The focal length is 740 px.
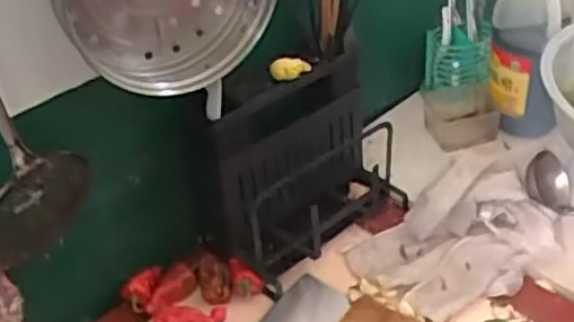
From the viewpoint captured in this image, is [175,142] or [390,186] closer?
[175,142]

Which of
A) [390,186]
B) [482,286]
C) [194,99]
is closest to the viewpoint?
[194,99]

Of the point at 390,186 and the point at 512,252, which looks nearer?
the point at 512,252

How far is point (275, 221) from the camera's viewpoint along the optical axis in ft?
3.588

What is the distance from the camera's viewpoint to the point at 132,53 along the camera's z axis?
84.9cm

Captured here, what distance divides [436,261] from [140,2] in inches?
19.42

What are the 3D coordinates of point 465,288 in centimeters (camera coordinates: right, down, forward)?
(22.8, 16.3, 93.9)

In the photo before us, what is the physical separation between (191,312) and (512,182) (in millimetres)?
465

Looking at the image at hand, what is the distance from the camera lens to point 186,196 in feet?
3.187

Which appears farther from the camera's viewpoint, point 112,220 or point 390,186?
point 390,186

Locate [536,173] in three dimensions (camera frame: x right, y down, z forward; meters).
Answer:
(0.352, 0.018, 1.036)

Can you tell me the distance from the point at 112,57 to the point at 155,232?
26.7 centimetres

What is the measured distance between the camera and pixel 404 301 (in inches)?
36.80

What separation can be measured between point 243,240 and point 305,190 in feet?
0.374

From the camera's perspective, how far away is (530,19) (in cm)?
109.0

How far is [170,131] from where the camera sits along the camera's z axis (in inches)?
34.13

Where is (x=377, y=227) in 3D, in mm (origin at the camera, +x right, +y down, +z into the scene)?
(129, 96, 1053)

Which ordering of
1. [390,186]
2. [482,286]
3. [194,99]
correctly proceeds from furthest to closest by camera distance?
[390,186] > [482,286] > [194,99]

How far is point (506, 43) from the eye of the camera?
1112 mm

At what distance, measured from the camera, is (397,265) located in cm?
98.4

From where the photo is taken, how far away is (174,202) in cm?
97.1

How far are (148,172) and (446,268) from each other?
40.0 centimetres

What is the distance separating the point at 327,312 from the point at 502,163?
0.324m
